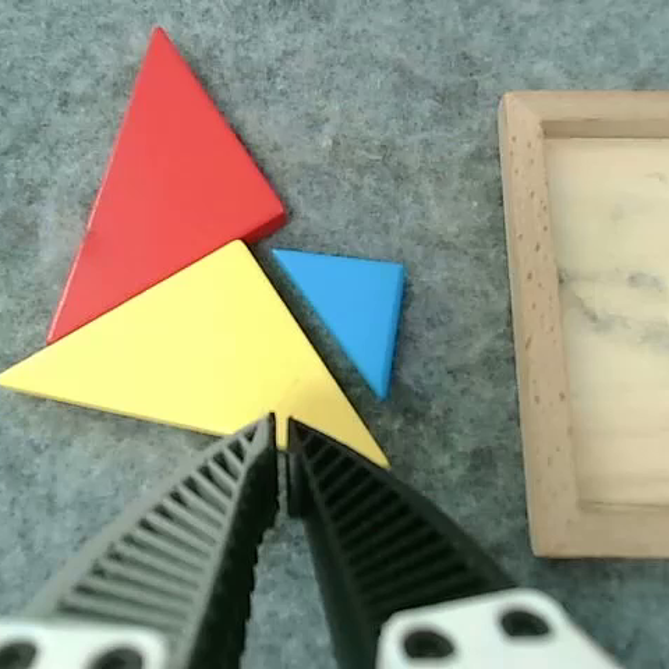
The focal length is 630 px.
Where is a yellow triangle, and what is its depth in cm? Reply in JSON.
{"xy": [187, 350], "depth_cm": 14.4}
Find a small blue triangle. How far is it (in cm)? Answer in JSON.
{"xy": [354, 298], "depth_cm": 14.6}
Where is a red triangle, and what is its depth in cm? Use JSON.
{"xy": [167, 183], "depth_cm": 15.5}
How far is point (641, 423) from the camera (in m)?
0.145
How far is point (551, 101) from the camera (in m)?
0.157
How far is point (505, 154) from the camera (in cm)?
15.6
